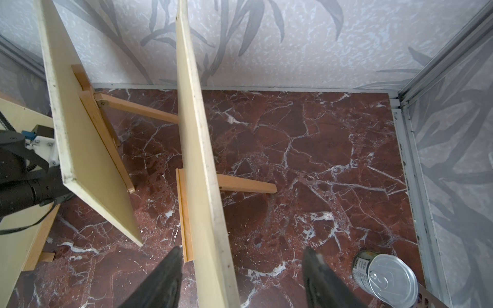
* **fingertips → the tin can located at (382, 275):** 0.36m
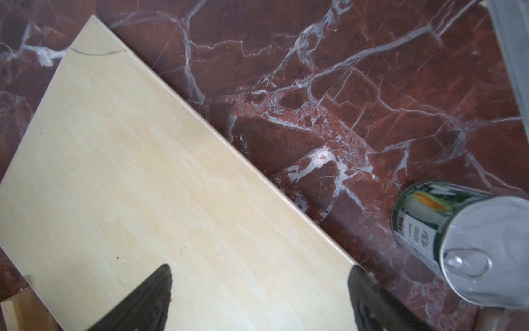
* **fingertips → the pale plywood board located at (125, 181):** 0.21m
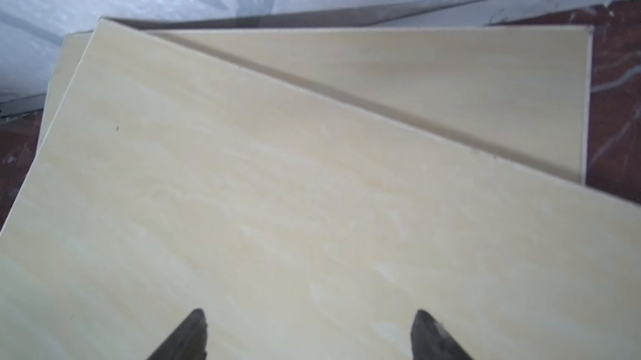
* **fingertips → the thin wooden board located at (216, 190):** 0.14m
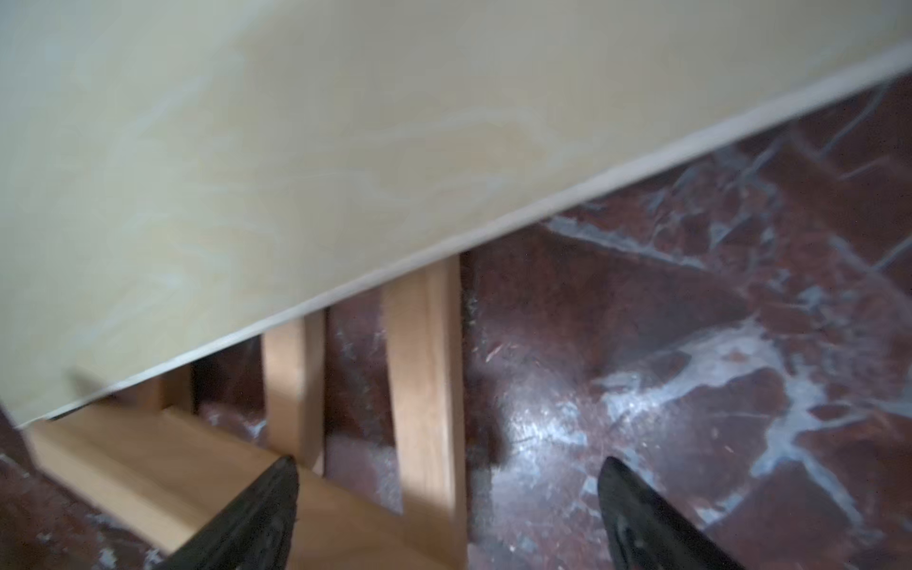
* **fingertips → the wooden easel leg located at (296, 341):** 0.07m
